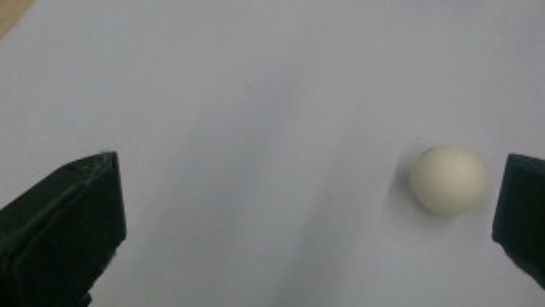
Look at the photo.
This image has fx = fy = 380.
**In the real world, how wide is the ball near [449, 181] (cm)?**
4.0 cm

